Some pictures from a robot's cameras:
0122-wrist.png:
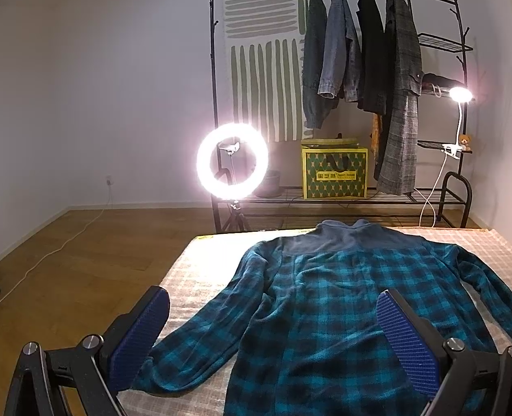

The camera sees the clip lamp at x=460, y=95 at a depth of 80.2 cm.
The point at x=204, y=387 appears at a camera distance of 35.5 cm.
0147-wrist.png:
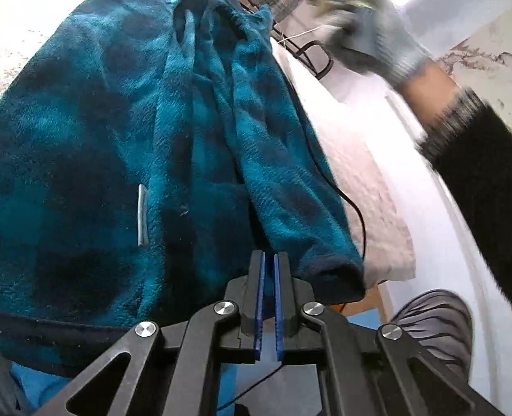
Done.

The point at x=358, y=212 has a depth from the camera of 41.0 cm.
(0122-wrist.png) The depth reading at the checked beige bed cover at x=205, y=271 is 71.0 cm.
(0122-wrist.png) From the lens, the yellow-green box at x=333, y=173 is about 120.7 cm away.
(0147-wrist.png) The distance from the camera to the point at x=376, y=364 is 6.3 cm.
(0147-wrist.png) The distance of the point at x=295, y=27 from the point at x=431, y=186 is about 127.7 cm.
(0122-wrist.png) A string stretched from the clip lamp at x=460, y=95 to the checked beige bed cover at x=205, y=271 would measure 131.0 cm.
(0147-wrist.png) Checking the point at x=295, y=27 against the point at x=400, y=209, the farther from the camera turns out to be the point at x=295, y=27.
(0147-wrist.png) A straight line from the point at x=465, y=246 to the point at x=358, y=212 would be 91.7 cm long.
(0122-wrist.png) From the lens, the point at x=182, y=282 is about 66.8 cm away.
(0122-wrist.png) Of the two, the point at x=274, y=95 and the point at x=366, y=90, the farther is the point at x=274, y=95.
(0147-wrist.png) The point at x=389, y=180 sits 124.0 cm from the camera.
